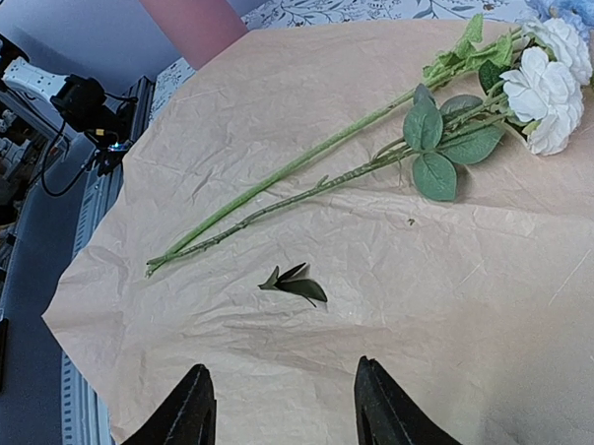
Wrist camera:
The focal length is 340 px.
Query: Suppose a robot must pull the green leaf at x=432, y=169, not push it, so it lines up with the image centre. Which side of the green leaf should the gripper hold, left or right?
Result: left
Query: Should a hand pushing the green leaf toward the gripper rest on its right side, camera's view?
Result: yes
